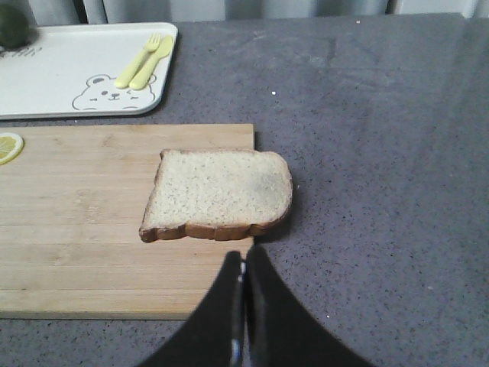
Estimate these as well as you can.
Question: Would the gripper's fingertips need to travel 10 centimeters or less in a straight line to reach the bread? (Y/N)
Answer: N

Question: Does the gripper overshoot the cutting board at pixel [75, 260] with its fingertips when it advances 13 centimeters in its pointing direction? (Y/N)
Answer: N

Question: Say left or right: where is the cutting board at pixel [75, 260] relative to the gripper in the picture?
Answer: Left

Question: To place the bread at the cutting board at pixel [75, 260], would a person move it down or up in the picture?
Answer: Down

